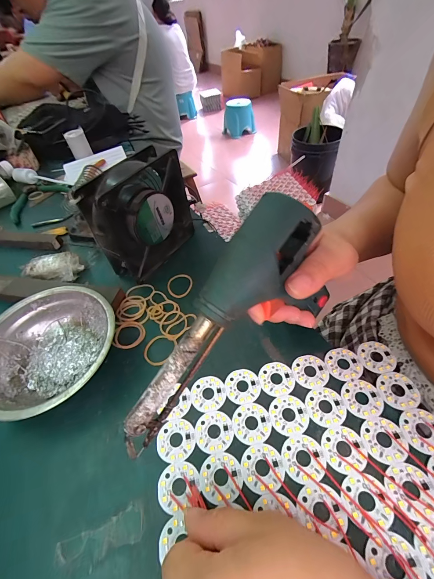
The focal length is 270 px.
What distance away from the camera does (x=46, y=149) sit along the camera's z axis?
63.5 centimetres

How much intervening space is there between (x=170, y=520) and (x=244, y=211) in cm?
96.6

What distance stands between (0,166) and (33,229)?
0.22m

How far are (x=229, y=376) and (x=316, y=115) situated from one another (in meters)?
1.89

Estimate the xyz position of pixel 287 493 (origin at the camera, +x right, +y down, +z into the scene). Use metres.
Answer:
(0.048, 0.141, 0.185)

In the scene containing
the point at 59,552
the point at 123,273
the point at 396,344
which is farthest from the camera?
the point at 123,273

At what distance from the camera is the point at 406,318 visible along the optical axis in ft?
0.85

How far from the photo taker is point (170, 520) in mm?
182

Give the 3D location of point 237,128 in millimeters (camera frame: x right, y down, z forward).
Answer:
(198, -1529, 2549)

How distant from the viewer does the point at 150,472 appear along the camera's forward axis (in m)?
0.20

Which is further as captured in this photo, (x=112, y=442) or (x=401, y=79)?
(x=401, y=79)

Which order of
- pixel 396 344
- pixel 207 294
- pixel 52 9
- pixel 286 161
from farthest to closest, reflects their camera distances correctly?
pixel 286 161, pixel 52 9, pixel 396 344, pixel 207 294

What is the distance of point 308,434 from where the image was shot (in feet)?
0.68

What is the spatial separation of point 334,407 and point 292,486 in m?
0.07

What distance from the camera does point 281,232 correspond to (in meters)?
0.16

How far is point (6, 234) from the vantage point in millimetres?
414

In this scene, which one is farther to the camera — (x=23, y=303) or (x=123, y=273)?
(x=123, y=273)

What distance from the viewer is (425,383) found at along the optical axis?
0.816 ft

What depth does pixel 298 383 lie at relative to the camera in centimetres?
23.4

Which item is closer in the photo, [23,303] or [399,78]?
[23,303]

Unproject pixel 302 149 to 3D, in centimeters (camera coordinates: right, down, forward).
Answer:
(49.1, -80.0, 153.9)

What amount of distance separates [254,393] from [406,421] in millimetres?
116

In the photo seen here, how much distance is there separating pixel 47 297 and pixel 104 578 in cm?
23.4
